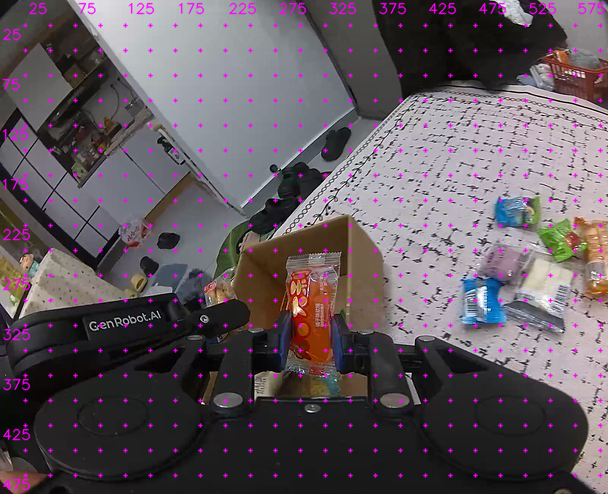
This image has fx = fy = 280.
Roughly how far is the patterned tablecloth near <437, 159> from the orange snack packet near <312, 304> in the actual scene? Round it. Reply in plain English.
~37 cm
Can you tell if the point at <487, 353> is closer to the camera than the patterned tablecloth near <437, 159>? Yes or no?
yes
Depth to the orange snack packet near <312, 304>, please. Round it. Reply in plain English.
Estimated at 13 cm.
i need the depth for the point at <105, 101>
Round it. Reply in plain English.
189 cm from the camera.
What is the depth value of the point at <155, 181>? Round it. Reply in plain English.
About 215 cm.
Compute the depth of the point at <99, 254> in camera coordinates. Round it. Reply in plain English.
The point at <99, 254> sits about 240 cm away.
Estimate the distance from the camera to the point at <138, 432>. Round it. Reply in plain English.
Around 4 cm.
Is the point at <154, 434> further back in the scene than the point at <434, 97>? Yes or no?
no
